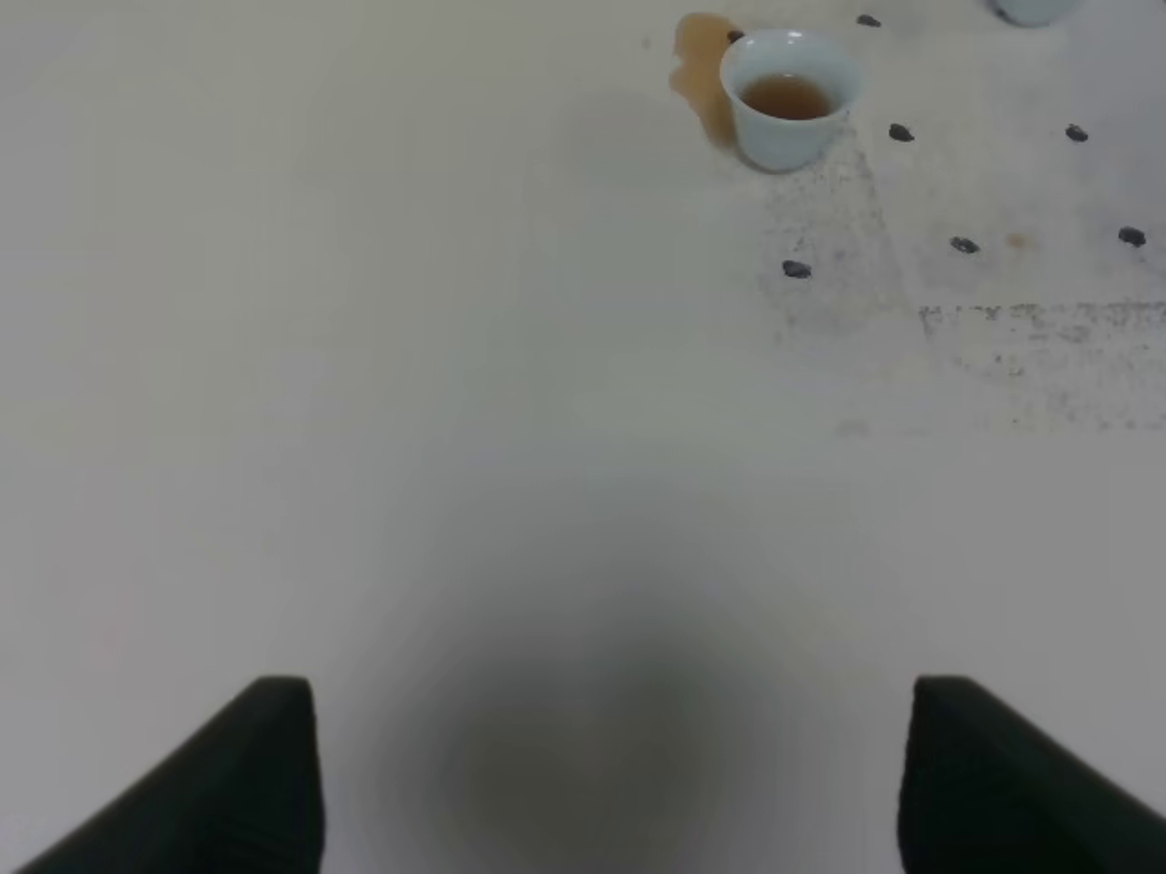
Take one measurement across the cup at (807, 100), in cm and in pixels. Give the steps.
True span ≈ 5.1 cm
Opposite edges: (729, 100), (855, 100)
Span in pixels = 855 − 729 = 126 px
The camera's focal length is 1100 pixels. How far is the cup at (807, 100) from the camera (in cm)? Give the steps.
Distance = focal length × true span ÷ span in pixels = 1100 × 5.1 ÷ 126 = 44.5 cm
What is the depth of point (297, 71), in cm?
50.3
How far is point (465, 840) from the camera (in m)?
0.318
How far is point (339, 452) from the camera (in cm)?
39.0
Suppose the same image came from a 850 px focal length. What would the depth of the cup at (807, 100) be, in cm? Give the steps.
Distance = focal length × true span ÷ span in pixels = 850 × 5.1 ÷ 126 = 34.4 cm
